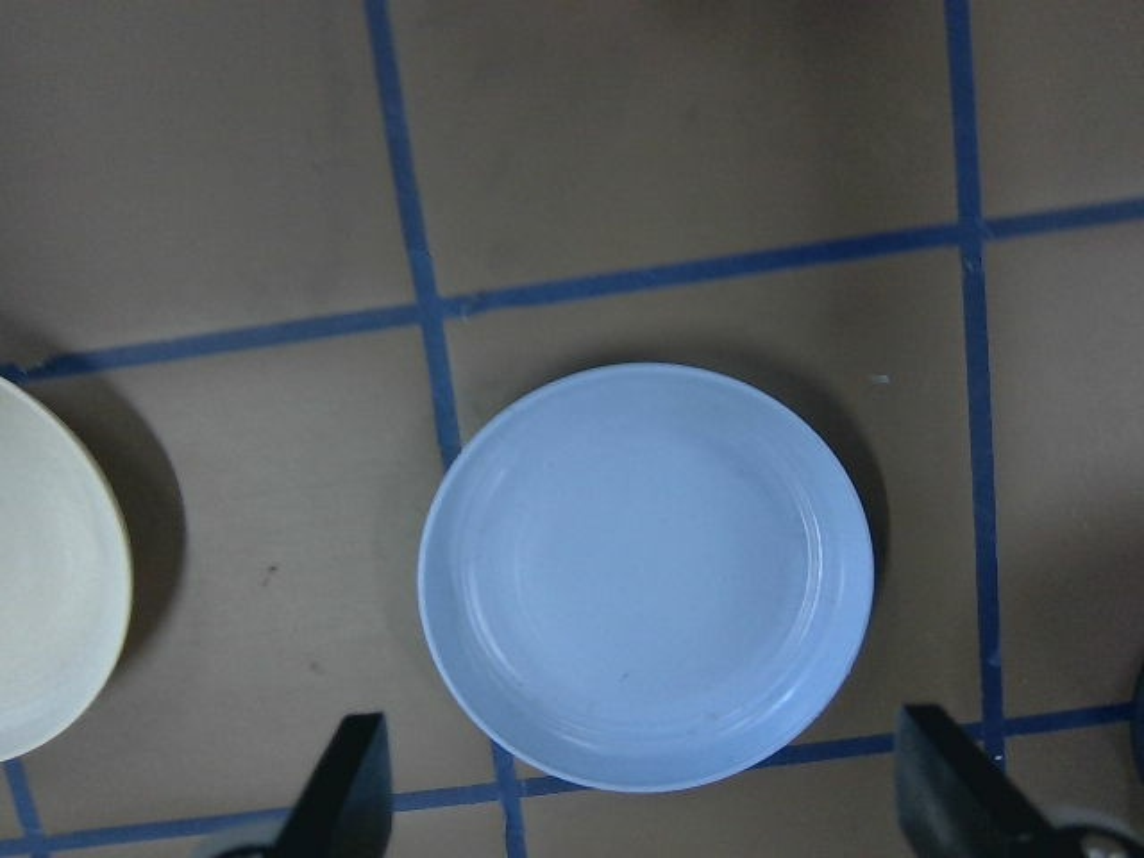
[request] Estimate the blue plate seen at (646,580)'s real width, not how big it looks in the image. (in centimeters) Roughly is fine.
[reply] approximately 20 cm
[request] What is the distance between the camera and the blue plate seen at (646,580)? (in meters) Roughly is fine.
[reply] approximately 0.39 m
